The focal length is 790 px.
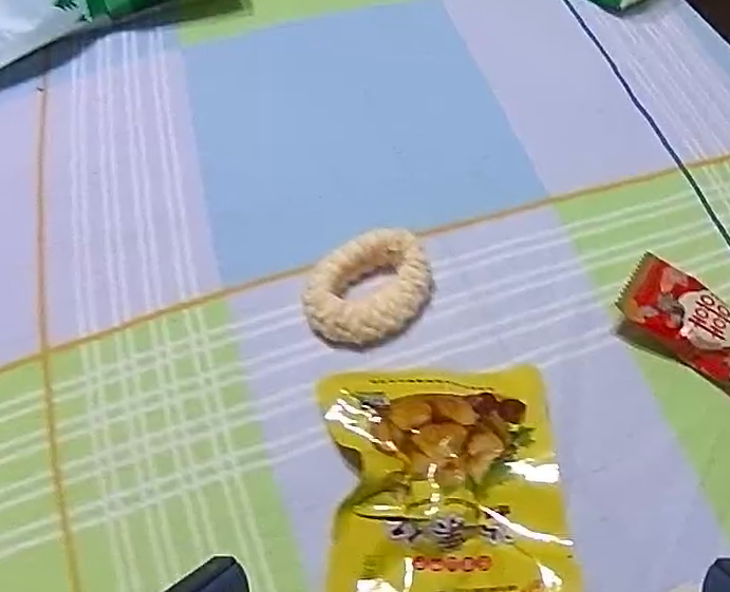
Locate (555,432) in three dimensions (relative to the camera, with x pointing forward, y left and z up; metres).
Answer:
(0.274, -0.068, -0.049)

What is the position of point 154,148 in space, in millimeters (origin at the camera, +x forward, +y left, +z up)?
(356, 99, 70)

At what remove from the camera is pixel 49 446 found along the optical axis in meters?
0.269

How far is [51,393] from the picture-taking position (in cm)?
28.2

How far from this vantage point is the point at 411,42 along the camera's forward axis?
1.324 ft

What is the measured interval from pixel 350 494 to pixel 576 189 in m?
0.178

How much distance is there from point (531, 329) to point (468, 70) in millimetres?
159

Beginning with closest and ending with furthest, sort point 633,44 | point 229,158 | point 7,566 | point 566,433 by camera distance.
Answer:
point 7,566 < point 566,433 < point 229,158 < point 633,44

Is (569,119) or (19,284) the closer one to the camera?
(19,284)

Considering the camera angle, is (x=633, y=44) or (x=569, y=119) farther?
(x=633, y=44)

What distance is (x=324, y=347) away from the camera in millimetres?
294

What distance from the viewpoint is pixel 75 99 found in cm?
37.7

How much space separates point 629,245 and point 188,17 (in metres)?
0.268

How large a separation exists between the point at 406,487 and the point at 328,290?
81 millimetres

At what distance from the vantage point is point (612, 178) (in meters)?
0.350

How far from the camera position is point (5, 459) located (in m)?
0.265

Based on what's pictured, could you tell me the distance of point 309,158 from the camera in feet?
1.155

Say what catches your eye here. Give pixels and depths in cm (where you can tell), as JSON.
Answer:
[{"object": "yellow snack packet", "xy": [454, 514], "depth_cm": 23.8}, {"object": "cream woven ring", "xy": [370, 289]}, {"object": "red snack packet", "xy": [692, 329], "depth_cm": 28.2}]
